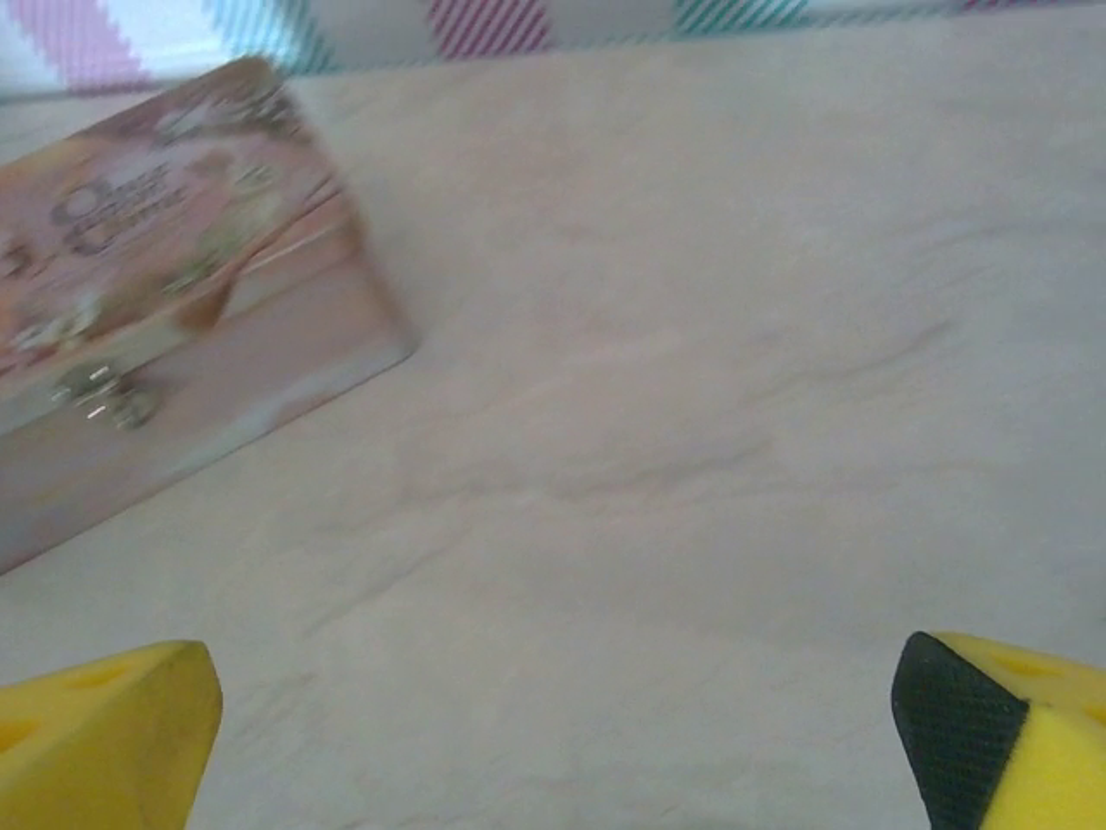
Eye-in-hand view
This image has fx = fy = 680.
### How long is the metal clasp at x=94, y=388, measured along its longest visible side?
Around 36 mm

